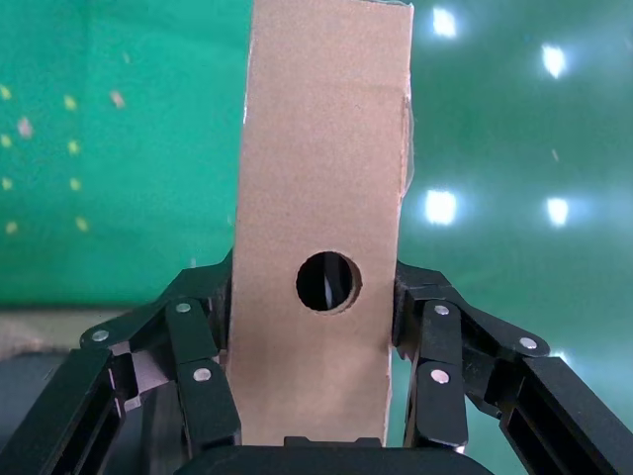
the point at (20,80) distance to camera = 48 cm
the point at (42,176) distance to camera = 48 cm
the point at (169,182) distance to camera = 55 cm
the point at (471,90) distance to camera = 75 cm
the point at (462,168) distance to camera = 74 cm
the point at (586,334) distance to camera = 86 cm
